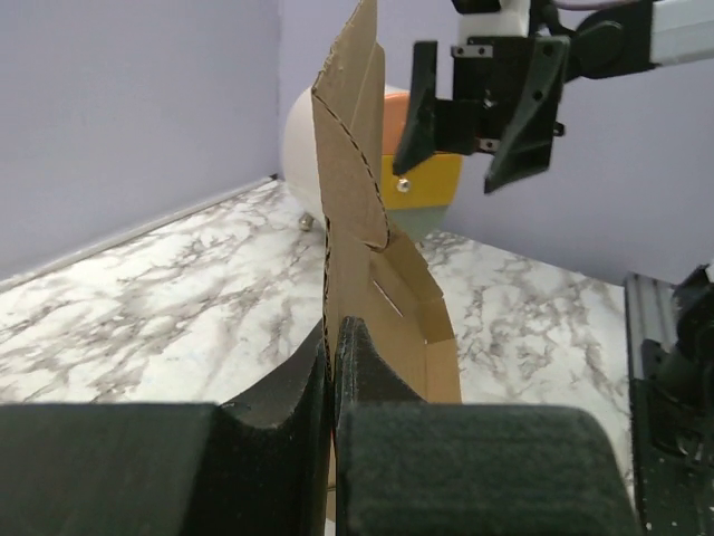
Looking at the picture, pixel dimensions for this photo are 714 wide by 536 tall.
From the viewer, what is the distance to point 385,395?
81 mm

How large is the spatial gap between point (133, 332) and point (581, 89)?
722mm

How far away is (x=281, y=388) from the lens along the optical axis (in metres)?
0.086

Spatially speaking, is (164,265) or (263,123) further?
(263,123)

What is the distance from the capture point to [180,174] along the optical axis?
0.761 metres

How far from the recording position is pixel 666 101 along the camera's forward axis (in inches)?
24.99

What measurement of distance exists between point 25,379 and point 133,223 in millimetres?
344

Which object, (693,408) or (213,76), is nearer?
(693,408)

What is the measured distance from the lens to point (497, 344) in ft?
1.815

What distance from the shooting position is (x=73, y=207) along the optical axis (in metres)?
0.609

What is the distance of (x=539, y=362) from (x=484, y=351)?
0.067 m

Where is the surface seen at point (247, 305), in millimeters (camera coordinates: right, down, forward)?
(-146, 40, 558)

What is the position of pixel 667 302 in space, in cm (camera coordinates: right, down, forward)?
(49.6, 4.5, 70.0)

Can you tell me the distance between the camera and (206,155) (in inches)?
31.64

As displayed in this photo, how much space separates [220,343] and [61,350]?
0.526 ft

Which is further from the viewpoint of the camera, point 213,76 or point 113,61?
point 213,76

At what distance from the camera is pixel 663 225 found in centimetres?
70.6

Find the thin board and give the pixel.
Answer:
[351,179]
